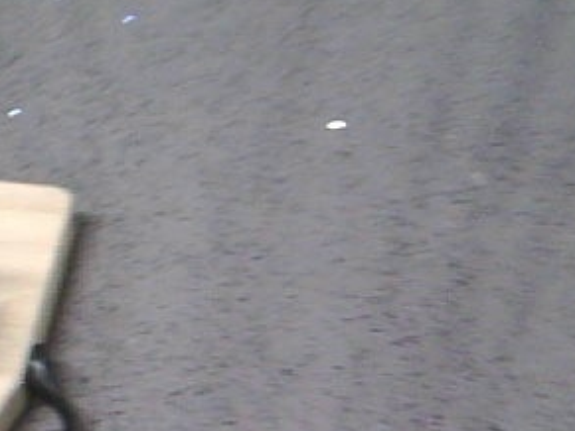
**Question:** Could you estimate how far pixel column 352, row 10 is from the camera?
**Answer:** approx. 0.552 metres

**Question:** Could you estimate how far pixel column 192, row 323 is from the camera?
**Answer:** approx. 0.365 metres

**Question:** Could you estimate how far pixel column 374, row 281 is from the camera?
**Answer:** approx. 0.391 metres

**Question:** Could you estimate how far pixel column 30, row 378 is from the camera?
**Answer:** approx. 0.324 metres

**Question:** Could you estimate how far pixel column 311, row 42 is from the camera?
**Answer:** approx. 0.523 metres

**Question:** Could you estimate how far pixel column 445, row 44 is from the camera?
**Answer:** approx. 0.534 metres

